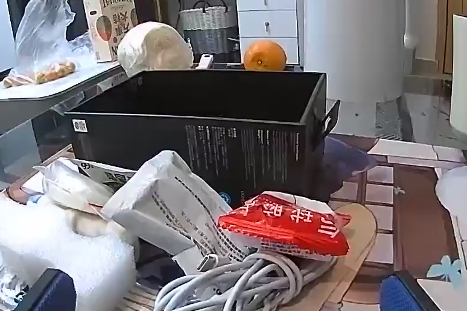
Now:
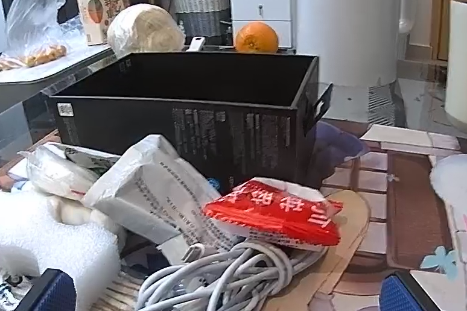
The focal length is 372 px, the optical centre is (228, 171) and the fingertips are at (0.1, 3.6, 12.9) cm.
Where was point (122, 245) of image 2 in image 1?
[138, 256]
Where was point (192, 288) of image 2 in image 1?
[206, 296]
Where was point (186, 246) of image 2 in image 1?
[200, 256]
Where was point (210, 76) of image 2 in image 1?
[219, 93]
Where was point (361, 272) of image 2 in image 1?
[369, 282]
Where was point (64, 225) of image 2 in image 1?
[81, 236]
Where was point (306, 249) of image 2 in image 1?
[315, 260]
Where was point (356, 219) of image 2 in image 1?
[364, 231]
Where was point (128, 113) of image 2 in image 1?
[141, 129]
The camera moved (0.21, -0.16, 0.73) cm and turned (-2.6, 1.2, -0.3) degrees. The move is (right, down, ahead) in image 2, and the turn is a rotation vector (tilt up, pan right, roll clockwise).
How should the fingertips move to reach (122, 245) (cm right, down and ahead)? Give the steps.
In image 1: (138, 256)
Lens distortion: small
Without the rotation = (138, 256) rotated by (2.6, -1.2, 0.3) degrees = (130, 238)
Shift in x = 130 - 122 = 8 px, too small to triangulate
Depth by eye ≈ 16.0 cm
Right of the camera ≈ -4.7 cm
Down from the camera ≈ 3.3 cm
From the fingertips = (right, down, depth) - fingertips = (-4.7, 3.3, 16.0) - (0.1, 3.6, 12.9) = (-4.8, -0.3, 3.1) cm
Between the fingers? no
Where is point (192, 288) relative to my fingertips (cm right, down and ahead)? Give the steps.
In image 1: (206, 296)
Lens distortion: small
Without the rotation = (206, 296) rotated by (2.6, -1.2, 0.3) degrees = (198, 278)
Shift in y = 278 - 288 = -10 px
Pixels from centre = 278 - 171 = 107 px
Depth = (focal length * move down - pixels from centre * move ahead) / shift = (372 * (-0.16) - 107 * 0.73) / (-10) = (-59.52 - 78.11) / (-10) = -137.63 / (-10) = 13.8 cm
Right of the camera ≈ -1.4 cm
Down from the camera ≈ 4.5 cm
From the fingertips = (right, down, depth) - fingertips = (-1.4, 4.5, 13.8) - (0.1, 3.6, 12.9) = (-1.5, 0.9, 0.9) cm
Between the fingers? maybe
